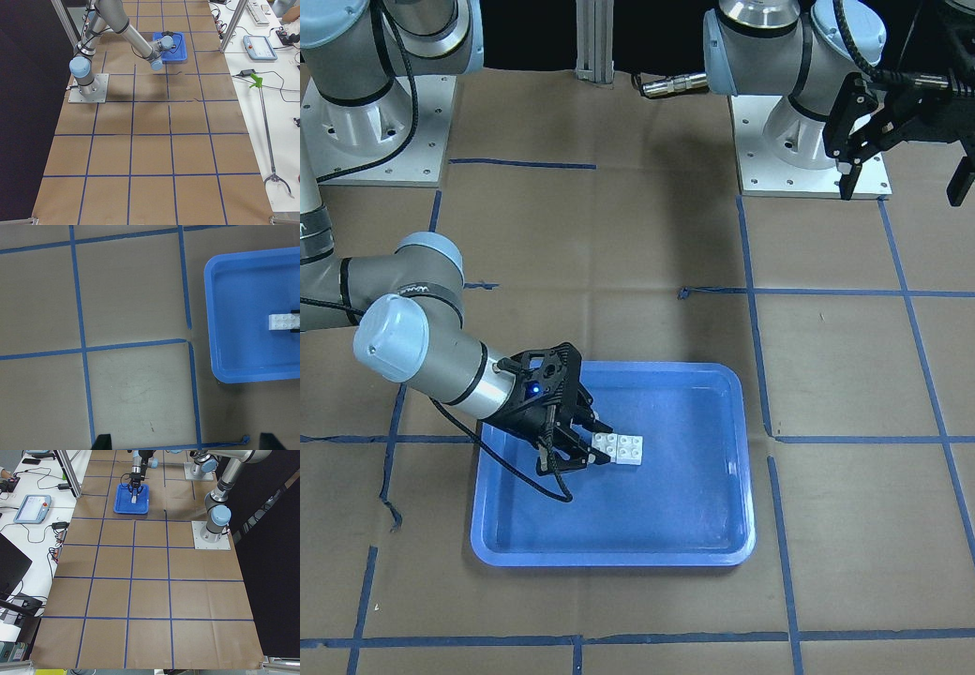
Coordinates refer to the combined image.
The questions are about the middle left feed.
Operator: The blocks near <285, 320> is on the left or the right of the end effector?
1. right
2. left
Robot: 1. right
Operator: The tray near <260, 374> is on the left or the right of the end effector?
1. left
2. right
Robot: 2. right
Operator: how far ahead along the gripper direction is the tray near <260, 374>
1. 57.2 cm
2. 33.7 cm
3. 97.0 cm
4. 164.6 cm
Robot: 2. 33.7 cm
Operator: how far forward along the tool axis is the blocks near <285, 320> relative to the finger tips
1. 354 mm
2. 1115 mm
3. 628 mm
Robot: 1. 354 mm
